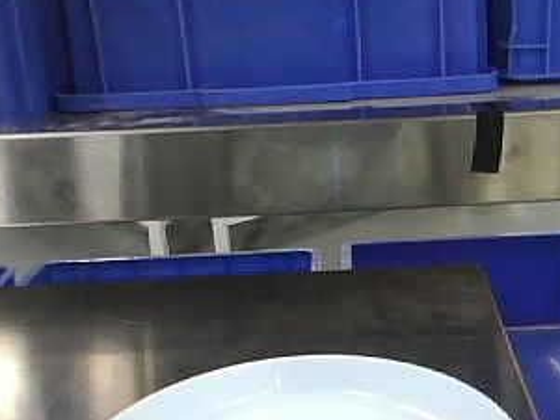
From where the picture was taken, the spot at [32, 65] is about 0.716 m away.
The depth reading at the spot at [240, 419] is 0.435 m.
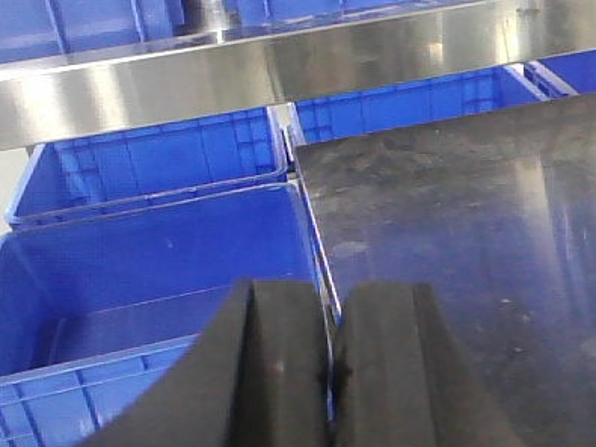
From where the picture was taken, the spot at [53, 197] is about 1.330 m away.
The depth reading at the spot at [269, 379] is 0.098 m.
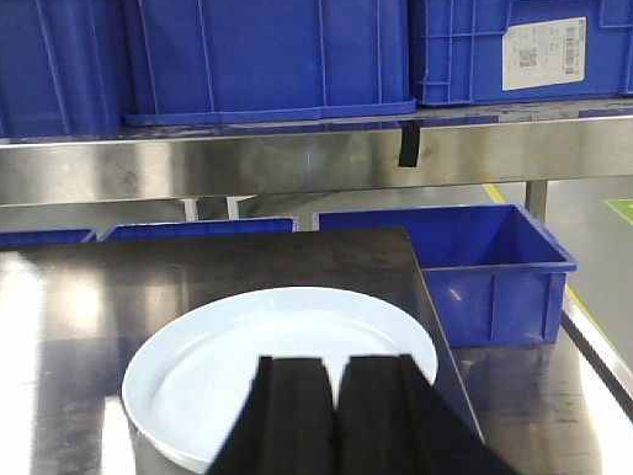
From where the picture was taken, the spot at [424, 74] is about 0.757 m away.
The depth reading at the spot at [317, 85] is 0.750 m.
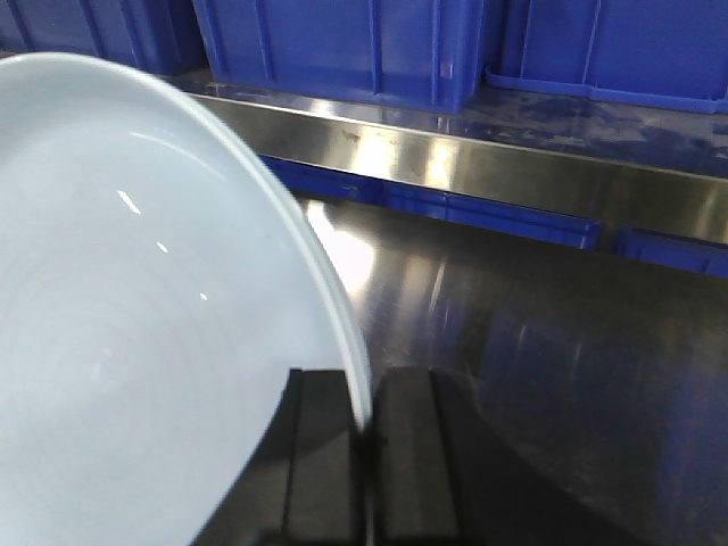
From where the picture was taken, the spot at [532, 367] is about 0.436 m away.
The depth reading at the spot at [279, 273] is 0.132 m.
